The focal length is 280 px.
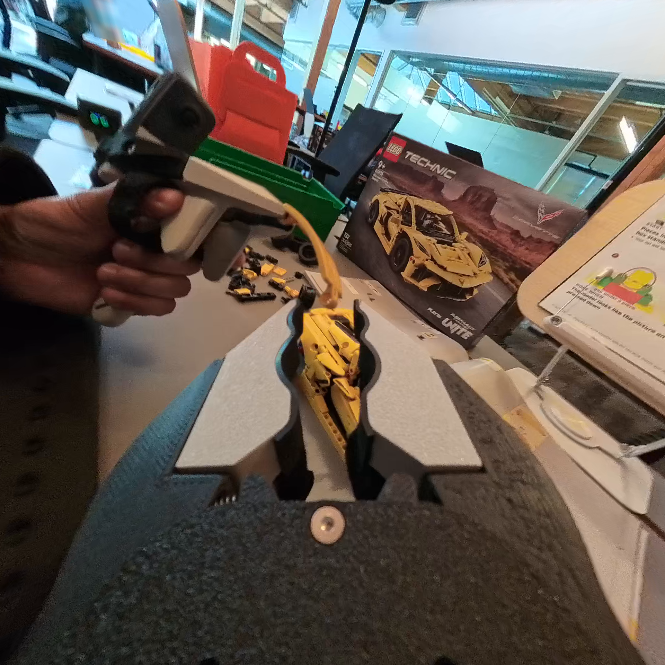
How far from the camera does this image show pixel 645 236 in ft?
1.157

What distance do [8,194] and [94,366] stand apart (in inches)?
5.06

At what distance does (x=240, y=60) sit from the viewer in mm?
814

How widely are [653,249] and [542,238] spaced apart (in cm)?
11.7

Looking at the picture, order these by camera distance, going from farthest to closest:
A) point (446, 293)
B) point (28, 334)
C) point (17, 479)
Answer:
point (446, 293)
point (28, 334)
point (17, 479)

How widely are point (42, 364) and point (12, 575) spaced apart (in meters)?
0.121

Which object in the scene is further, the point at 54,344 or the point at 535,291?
the point at 535,291

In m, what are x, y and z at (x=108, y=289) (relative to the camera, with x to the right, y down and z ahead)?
(-0.152, -0.029, 0.190)

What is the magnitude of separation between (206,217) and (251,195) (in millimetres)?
30

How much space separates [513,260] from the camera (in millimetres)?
449

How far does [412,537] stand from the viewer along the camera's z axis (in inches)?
1.89

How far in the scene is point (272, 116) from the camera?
0.938 metres

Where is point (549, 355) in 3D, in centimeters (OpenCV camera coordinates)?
(230.0, 24.7, 295.2)

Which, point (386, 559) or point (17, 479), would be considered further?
point (17, 479)

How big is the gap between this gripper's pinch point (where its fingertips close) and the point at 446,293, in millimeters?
433

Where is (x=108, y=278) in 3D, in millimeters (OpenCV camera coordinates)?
(-149, -36, 185)

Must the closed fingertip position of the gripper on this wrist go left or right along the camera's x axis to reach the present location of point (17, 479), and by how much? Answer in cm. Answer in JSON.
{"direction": "left", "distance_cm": 15.3}

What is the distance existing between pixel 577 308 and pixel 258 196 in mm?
426

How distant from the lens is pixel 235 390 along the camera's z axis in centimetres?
8.3

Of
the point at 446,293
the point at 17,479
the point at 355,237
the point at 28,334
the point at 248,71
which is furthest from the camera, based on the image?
the point at 248,71

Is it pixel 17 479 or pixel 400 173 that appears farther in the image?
pixel 400 173

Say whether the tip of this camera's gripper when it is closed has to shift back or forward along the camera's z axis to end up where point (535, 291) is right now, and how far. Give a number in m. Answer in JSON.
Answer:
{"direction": "forward", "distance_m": 0.256}

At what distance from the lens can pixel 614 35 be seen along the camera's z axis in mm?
2697

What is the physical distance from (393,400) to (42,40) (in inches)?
138.52

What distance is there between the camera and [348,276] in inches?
22.79

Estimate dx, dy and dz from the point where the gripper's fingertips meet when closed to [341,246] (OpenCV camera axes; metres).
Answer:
(0.023, -0.195, 0.525)

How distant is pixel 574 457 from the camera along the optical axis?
37.3 cm
